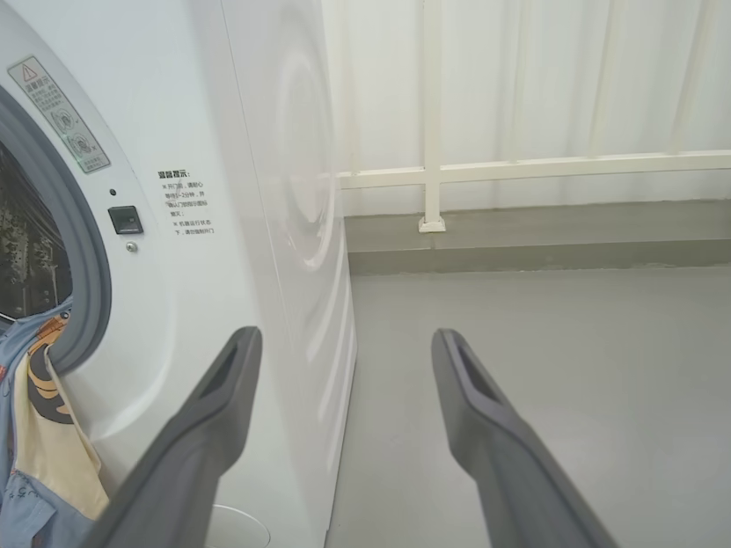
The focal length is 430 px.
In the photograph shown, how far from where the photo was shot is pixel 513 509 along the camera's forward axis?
0.07m

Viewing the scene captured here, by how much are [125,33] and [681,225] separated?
4.307 ft

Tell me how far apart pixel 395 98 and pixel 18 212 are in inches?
36.03

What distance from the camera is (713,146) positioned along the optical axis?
1.18 metres

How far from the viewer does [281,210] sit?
391mm

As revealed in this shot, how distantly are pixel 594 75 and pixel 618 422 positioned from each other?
2.886 ft

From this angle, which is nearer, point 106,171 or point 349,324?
point 106,171

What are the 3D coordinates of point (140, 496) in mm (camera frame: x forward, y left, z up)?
(59, 33, -33)

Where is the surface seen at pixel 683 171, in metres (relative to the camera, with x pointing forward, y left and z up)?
(1.160, -0.807, 0.261)

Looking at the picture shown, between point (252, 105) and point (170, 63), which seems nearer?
point (170, 63)

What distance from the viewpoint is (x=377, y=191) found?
1.34 metres

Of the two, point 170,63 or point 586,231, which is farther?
point 586,231

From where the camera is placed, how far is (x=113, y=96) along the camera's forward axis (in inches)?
10.25

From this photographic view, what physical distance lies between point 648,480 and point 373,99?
1.04 m

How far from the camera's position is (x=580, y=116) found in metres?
1.19

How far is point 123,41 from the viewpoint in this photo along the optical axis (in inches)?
9.68

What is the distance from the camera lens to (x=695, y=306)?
0.96 m

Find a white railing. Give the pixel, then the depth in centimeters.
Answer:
(564, 166), 117.7 centimeters
